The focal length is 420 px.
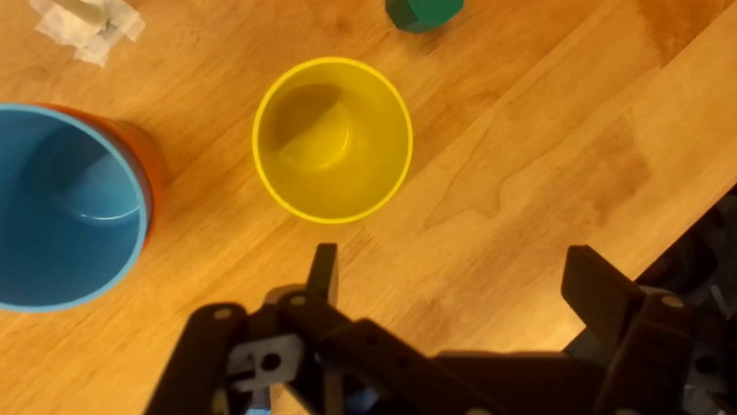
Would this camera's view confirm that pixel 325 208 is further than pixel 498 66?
No

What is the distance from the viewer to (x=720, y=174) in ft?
1.27

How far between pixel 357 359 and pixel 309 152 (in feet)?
0.69

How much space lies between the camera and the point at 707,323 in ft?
0.37

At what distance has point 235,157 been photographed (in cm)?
27.2

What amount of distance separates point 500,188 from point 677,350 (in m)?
0.25

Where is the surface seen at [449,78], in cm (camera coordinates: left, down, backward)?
(-5.7, -9.2, -29.7)

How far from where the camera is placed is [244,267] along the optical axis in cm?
29.2

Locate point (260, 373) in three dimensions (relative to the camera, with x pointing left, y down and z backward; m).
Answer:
(0.029, 0.044, -0.113)

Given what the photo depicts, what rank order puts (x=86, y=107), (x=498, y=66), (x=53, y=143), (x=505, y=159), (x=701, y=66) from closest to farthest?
(x=53, y=143) < (x=86, y=107) < (x=498, y=66) < (x=505, y=159) < (x=701, y=66)

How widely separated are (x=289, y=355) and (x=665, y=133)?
14.99 inches

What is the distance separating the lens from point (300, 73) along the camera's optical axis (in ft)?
0.67

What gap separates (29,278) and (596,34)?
1.245 ft

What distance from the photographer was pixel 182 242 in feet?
0.91

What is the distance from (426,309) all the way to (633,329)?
251mm

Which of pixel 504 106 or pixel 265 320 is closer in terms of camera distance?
pixel 265 320

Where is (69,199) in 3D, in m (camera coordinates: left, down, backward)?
(0.165, -0.006, -0.233)

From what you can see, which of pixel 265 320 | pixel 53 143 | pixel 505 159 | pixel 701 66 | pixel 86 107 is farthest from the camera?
pixel 701 66

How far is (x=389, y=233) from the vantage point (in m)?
0.31

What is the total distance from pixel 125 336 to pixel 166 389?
0.785ft

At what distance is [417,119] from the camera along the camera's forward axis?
29.8 centimetres

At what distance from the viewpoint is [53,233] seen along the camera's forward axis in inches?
8.34

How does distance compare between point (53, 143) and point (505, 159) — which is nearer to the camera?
point (53, 143)
